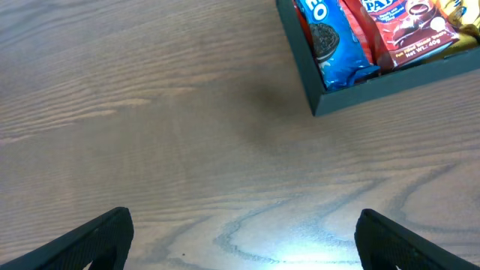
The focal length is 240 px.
**Question:** Before grasping the Oreo packet at x=346, y=67, what lateral and vertical alignment move is needed?
A: 9.9 centimeters right; 2.9 centimeters up
B: 9.9 centimeters left; 2.9 centimeters up
C: 9.9 centimeters left; 2.9 centimeters down
D: 9.9 centimeters right; 2.9 centimeters down
**Answer:** A

**Question:** Still short of the Oreo packet at x=346, y=67 after the jaws advance 22 centimeters straight ahead?
A: No
B: Yes
**Answer:** A

